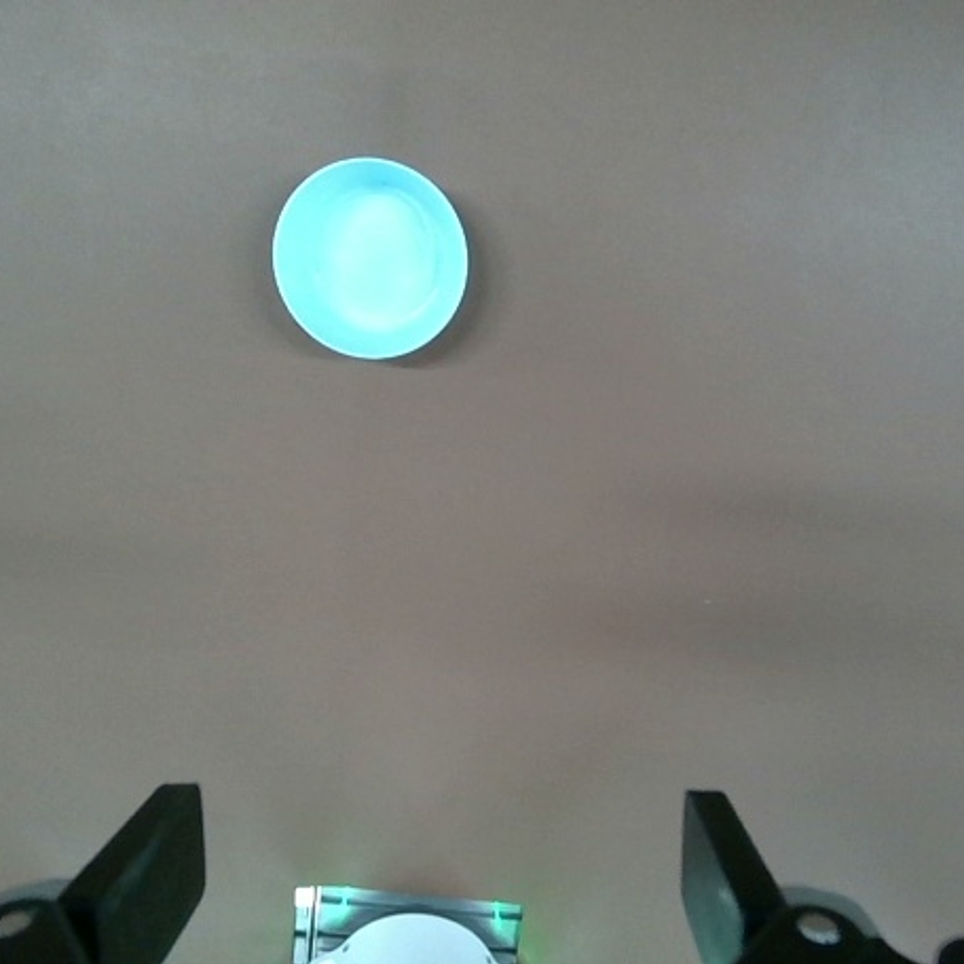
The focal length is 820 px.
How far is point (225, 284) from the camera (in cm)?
54.3
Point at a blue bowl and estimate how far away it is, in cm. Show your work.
Location: (368, 242)
Edges: (369, 159), (369, 358)
Apparent span = 358 - 159 = 199 px
Actual span ≈ 12.2 cm
Distance from the camera = focal length * actual span / apparent span = 820 * 12.2 / 199 = 50.3 cm
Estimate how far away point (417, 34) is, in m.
0.51
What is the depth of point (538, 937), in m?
0.69
